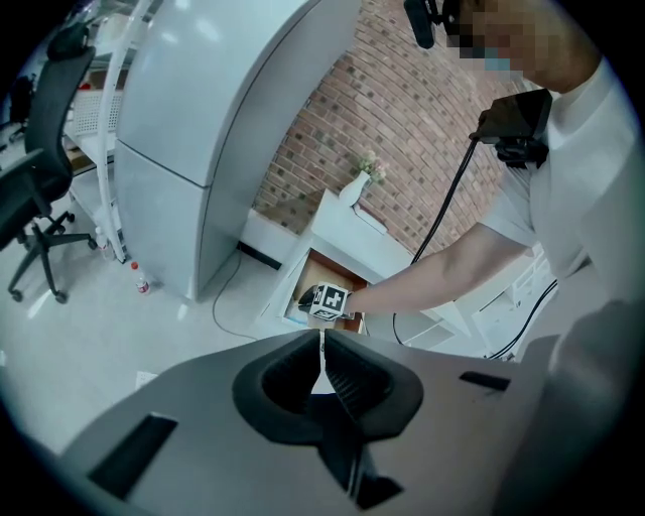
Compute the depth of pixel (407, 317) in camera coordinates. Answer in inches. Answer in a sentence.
The camera is separated from pixel (407, 317) by 38.9 inches.
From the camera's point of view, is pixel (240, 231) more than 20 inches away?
Yes
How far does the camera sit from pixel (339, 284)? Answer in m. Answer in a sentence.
The depth of pixel (339, 284) is 0.697 metres.
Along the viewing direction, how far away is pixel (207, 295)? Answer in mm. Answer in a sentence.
From where the picture was taken, pixel (207, 295) is about 802 millimetres away.
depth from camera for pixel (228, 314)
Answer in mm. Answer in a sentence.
From where the picture was taken, pixel (228, 314) is about 811 millimetres away.
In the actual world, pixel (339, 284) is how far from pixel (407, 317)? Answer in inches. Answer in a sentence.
A straight line from pixel (339, 284) to pixel (407, 317) would be 27.3 inches long.
